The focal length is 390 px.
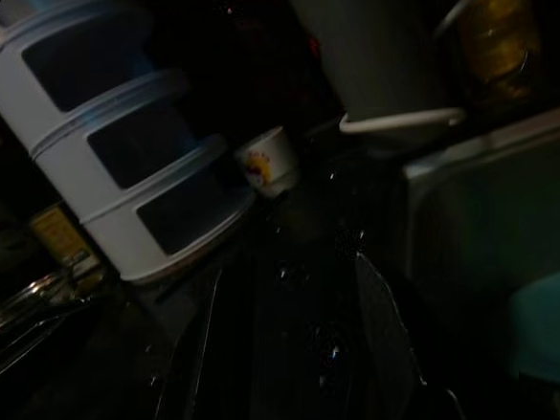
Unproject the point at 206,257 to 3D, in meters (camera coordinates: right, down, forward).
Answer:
(-0.094, 0.060, 0.489)

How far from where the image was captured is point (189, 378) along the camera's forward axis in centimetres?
6.5

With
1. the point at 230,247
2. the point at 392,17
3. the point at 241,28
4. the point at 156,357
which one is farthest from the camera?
the point at 241,28

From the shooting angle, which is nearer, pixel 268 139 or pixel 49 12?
pixel 49 12

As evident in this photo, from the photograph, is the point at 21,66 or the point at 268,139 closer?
the point at 21,66

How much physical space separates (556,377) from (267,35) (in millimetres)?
543

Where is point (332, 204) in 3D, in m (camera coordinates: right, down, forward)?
(0.058, -0.007, 0.435)

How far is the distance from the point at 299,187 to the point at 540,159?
0.288 meters

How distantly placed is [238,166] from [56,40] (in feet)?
0.910

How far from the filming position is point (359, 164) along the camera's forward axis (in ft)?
1.680

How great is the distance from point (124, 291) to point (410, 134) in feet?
1.414

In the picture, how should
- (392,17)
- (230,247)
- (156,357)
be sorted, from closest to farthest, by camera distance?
(156,357) → (392,17) → (230,247)

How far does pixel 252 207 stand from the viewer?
562 millimetres

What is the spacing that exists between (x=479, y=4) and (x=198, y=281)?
430mm

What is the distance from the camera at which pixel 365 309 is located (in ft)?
0.311

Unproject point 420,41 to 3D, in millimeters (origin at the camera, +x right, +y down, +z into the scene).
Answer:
(150, -180, 414)

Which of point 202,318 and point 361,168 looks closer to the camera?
point 202,318

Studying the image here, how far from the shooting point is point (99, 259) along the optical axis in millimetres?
783

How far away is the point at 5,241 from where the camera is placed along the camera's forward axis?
69.9 centimetres

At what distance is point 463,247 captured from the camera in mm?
425

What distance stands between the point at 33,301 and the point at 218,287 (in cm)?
57.7

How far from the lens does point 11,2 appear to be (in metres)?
0.430

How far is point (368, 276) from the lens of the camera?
97mm
